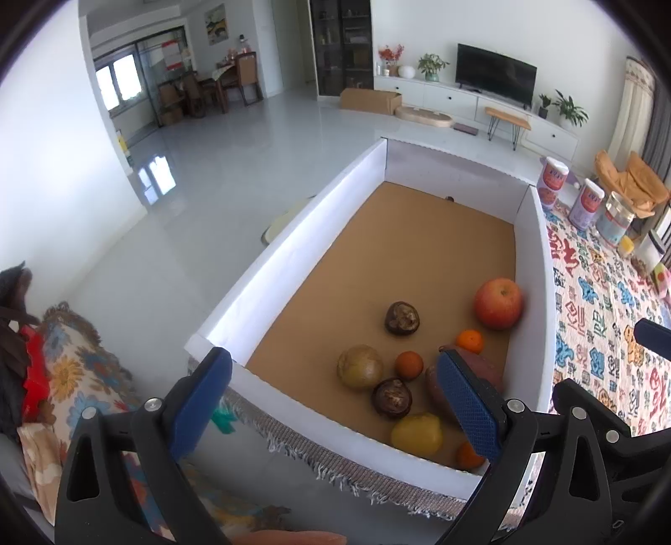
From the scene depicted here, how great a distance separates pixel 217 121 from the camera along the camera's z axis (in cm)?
280.8

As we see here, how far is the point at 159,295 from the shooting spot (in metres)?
1.08

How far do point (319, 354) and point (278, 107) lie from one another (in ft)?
11.49

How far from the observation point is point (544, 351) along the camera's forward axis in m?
0.17

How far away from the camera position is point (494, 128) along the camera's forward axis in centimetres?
195.9

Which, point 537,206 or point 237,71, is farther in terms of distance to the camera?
point 237,71

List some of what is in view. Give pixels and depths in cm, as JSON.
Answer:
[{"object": "white box", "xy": [294, 247], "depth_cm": 29.8}]

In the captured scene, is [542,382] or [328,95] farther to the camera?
[328,95]

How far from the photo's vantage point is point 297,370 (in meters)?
0.28

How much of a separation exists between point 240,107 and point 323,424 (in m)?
4.31

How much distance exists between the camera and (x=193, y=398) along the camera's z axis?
0.07 m

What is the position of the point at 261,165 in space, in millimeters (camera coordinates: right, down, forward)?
(-528, -840, 1771)

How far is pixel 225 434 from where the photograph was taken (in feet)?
2.32

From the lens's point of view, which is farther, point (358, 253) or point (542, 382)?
point (358, 253)

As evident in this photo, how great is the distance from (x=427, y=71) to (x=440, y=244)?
2.81m

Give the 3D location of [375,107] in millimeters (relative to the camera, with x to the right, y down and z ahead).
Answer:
(460, -1812, 2297)

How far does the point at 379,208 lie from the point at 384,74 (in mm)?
2875

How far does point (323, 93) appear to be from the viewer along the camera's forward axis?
2.75m
